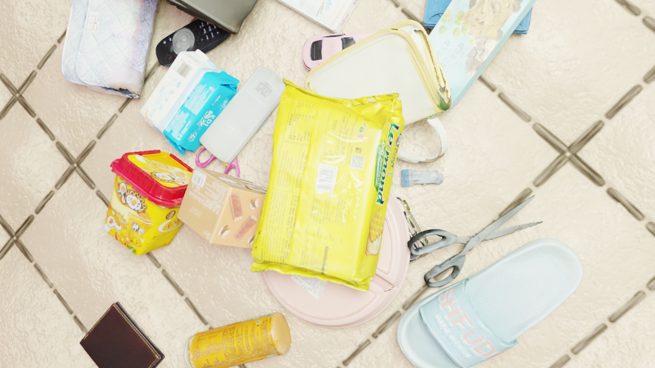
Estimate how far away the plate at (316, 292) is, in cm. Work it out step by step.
Opposite edges: (272, 295), (404, 215)
Actual size parallel to the image plane ~ 20.9 cm
Apparent size = sqrt((404 - 272)**2 + (295 - 215)**2) = 154 px
Focal length ~ 470 px
Depth = focal length * actual size / apparent size = 470 * 20.9 / 154 = 63.8 cm
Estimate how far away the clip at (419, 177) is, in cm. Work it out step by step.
Opposite edges: (400, 178), (443, 178)
Actual size parallel to the image plane ~ 5.7 cm
Apparent size = 443 - 400 = 43 px
Depth = focal length * actual size / apparent size = 470 * 5.7 / 43 = 62.3 cm
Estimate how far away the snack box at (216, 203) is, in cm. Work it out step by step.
Opposite edges: (183, 198), (259, 219)
Actual size parallel to the image plane ~ 10.8 cm
Apparent size = sqrt((259 - 183)**2 + (219 - 198)**2) = 79 px
Depth = focal length * actual size / apparent size = 470 * 10.8 / 79 = 64.3 cm
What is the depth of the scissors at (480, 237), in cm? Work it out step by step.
Opposite edges: (410, 238), (531, 200)
Actual size parallel to the image plane ~ 16.0 cm
Apparent size = sqrt((531 - 410)**2 + (238 - 200)**2) = 127 px
Depth = focal length * actual size / apparent size = 470 * 16.0 / 127 = 59.2 cm
